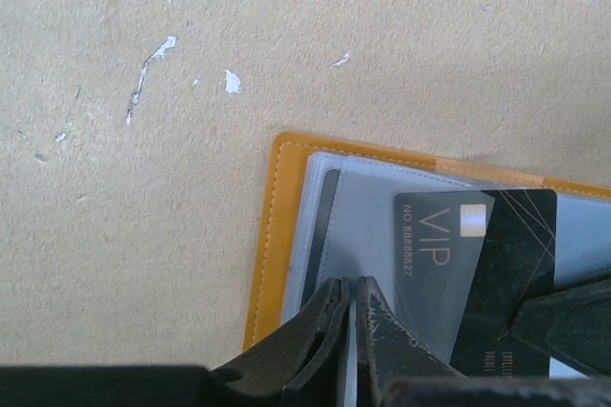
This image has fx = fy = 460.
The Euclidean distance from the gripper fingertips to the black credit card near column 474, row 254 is 4.5 cm.
